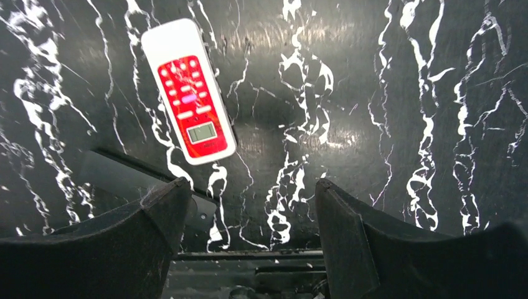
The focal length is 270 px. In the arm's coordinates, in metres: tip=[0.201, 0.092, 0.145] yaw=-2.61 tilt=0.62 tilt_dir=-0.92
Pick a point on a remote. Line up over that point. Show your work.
Remote: at (171, 42)
Spot straight below the gripper: (266, 136)
Offset right in the picture ≈ -0.086 m
Offset up in the picture ≈ 0.091 m
Picture right, in the arm's axes = (cos(yaw), sin(yaw)) = (cos(-2.61), sin(-2.61)) = (-0.862, -0.507)
Picture up, in the arm's axes = (-sin(yaw), cos(yaw)) = (0.507, -0.862)
Move = offset right * picture right + offset up * picture up = -0.086 * (-0.862, -0.507) + 0.091 * (0.507, -0.862) = (0.120, -0.035) m
Goal = tip + move = (0.201, 0.092) + (0.120, -0.035) = (0.321, 0.057) m
Distance to move = sqrt(0.120^2 + (-0.035)^2) = 0.125 m
Lined up already (within 0.02 m)? 0.125 >= 0.02, so no
